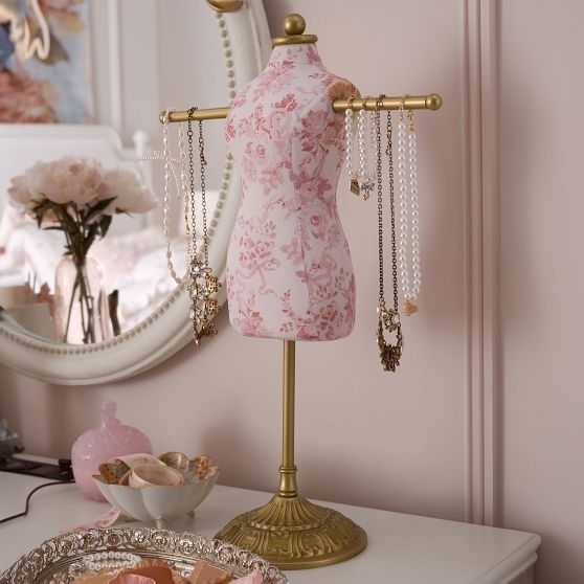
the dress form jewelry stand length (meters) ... 0.51
